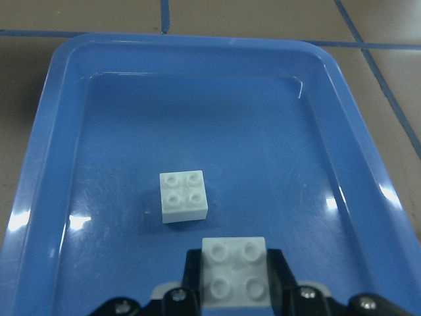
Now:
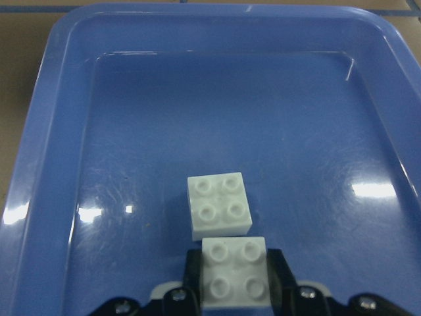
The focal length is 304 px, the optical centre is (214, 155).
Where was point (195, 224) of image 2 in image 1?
[163, 208]
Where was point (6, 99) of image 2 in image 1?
[13, 109]
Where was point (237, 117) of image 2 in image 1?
[204, 128]
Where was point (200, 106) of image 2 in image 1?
[174, 118]
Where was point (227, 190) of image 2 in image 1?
[190, 183]
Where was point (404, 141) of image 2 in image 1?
[335, 149]
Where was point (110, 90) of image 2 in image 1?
[100, 103]
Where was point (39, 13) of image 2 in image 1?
[41, 37]
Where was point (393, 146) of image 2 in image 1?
[328, 153]
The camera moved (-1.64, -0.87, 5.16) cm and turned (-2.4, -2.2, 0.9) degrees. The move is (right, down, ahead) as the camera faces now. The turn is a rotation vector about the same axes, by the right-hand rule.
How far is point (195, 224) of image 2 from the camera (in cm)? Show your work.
Match in image 1: (163, 208)
Lens distortion: small
Corrected for the turn = (163, 208) rotated by (2.4, 2.2, -0.9) degrees = (176, 195)
Shift in y = 195 - 224 = -29 px
Pixels from centre = 195 - 155 = 40 px
Depth = (focal length * move down - pixels from centre * move ahead) / shift = (304 * (-0.87) - 40 * 5.16) / (-29) = (-264.48 - 206.4) / (-29) = -470.88 / (-29) = 16.2 cm
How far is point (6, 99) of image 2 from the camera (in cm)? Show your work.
Match in image 1: (13, 109)
Lens distortion: small
Corrected for the turn = (13, 109) rotated by (2.4, 2.2, -0.9) degrees = (27, 100)
Shift in x = 27 - 6 = 21 px
Pixels from centre = 27 - 214 = -187 px
Depth = (focal length * move right - pixels from centre * move ahead) / shift = (304 * (-1.64) - (-187) * 5.16) / 21 = (-498.56 - (-964.92)) / 21 = 466.36 / 21 = 22.2 cm
